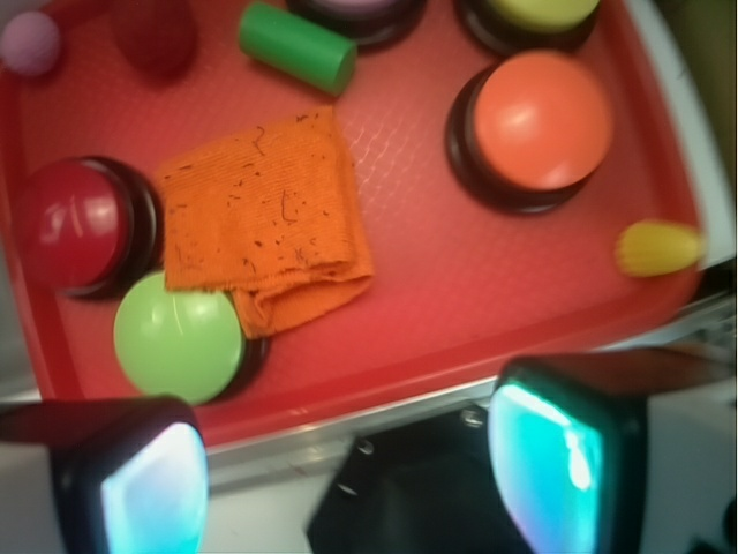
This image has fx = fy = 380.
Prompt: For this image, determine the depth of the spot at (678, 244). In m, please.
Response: 0.188 m.

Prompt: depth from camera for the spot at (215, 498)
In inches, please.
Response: Estimated at 8.9 in.

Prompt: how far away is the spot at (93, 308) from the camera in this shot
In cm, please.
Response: About 22.7 cm from the camera.

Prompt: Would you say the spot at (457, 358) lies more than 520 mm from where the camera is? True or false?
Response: False.

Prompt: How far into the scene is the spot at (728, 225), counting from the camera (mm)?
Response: Roughly 222 mm from the viewpoint.

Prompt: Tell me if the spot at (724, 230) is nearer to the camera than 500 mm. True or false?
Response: True.

